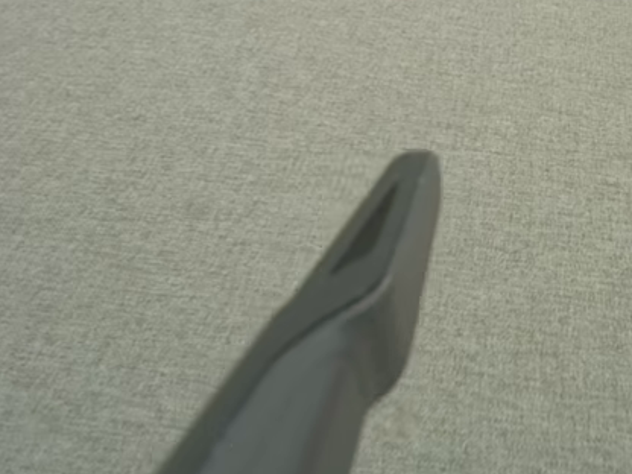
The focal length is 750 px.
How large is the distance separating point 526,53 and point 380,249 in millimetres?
236

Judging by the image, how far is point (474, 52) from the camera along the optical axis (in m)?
0.30

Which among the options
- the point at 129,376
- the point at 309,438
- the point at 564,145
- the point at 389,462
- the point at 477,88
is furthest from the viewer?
the point at 477,88

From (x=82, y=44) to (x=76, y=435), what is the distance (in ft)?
0.56

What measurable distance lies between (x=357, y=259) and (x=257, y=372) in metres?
0.02

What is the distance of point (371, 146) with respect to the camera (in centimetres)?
26.5

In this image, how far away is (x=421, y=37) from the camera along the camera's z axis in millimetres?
312

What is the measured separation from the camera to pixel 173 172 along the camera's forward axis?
267mm

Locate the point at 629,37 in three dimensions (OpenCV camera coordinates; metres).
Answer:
(0.136, -0.089, 0.304)

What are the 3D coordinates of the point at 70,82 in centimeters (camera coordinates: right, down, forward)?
(-8.7, -5.8, 30.8)

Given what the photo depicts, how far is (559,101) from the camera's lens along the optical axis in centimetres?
27.5

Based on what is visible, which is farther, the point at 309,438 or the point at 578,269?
the point at 578,269

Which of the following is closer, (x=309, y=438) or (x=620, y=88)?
(x=309, y=438)

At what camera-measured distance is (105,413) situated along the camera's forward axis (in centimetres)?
21.4

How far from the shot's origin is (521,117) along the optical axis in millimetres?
270

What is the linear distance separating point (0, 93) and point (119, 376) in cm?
13.8

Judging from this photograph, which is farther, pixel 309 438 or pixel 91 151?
pixel 91 151

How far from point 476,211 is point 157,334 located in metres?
0.10

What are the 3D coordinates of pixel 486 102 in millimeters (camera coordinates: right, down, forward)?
(63, -51, 277)

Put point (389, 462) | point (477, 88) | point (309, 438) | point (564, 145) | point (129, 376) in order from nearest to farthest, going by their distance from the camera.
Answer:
point (309, 438), point (389, 462), point (129, 376), point (564, 145), point (477, 88)

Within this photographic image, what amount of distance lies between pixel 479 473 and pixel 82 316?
4.55 inches

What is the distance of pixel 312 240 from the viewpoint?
0.24 metres

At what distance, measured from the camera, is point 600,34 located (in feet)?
1.01
